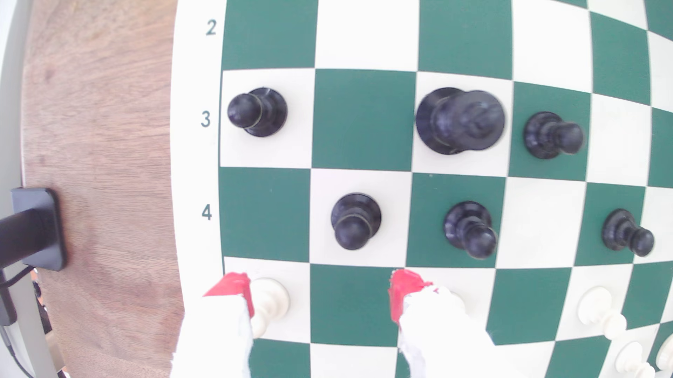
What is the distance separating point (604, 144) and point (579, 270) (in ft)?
0.187

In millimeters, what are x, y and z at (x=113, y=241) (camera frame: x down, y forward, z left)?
(21, 179, 116)

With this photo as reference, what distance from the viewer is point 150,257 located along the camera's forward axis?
178 mm

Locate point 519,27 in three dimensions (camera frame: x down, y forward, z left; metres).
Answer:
(-0.067, 0.146, -0.065)

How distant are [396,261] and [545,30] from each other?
11.3 cm

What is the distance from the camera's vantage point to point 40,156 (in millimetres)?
174

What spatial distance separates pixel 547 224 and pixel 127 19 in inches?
8.12

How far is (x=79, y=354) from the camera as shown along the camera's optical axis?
0.648 feet

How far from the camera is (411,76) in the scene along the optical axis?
154 mm

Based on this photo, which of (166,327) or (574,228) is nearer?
(574,228)

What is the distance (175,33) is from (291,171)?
0.079 metres

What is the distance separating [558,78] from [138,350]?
0.240 metres

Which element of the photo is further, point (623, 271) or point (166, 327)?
point (166, 327)

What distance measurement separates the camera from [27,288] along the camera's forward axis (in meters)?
0.227

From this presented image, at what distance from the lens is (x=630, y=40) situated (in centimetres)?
14.2

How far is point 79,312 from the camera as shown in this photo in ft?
0.624

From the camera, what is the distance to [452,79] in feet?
0.503

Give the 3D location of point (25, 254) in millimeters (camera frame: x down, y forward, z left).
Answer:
(30, 161, 176)

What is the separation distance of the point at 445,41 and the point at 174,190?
125 millimetres

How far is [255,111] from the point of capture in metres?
0.134
